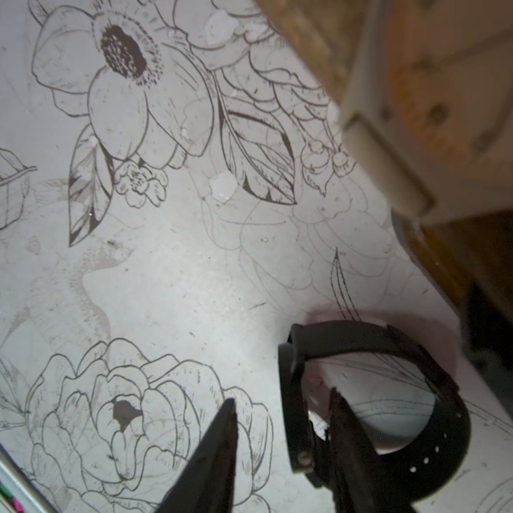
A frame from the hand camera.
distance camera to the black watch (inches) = 4
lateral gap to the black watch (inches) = 2 to the right
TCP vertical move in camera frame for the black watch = down
